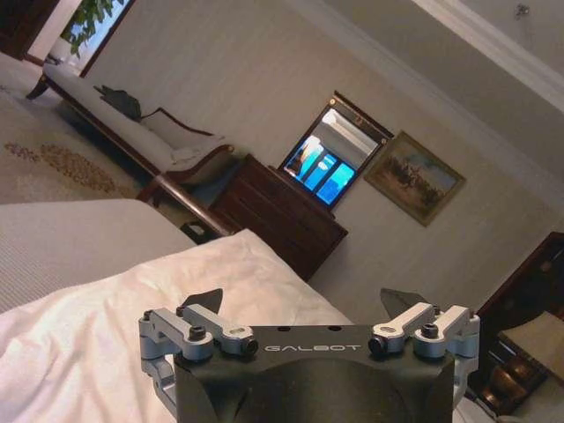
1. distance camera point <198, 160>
117.1 inches
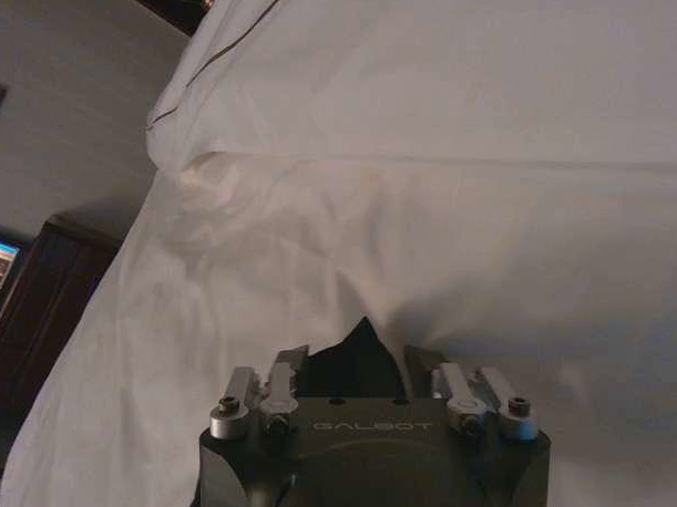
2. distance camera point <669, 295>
5.1 inches
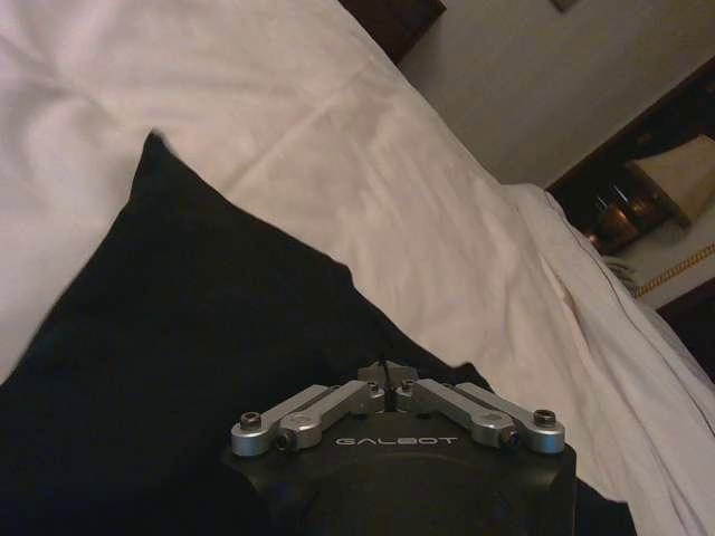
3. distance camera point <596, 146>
130.2 inches
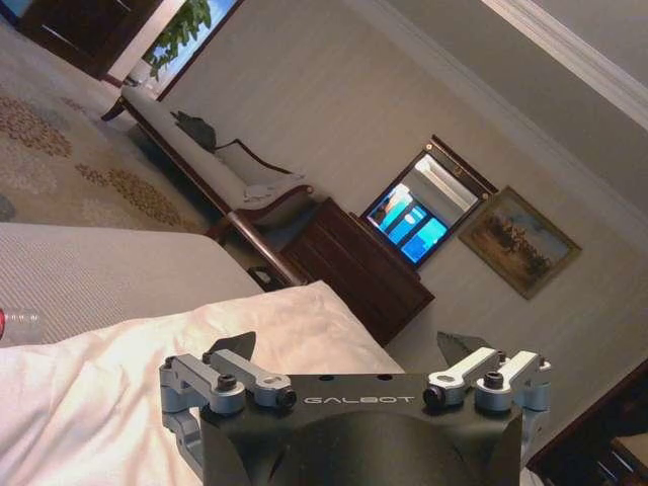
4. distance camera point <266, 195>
124.8 inches
